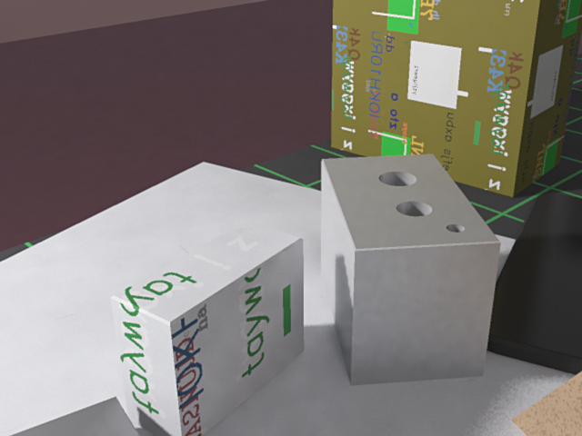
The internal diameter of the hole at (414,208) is 1.4 cm.
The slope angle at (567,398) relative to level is 90 degrees.
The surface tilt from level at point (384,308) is 90 degrees.
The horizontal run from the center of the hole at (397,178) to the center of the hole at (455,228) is 5.0 cm.
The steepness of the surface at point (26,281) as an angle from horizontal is 0 degrees.
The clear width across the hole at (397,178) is 1.6 cm.
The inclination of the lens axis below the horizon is 26 degrees.
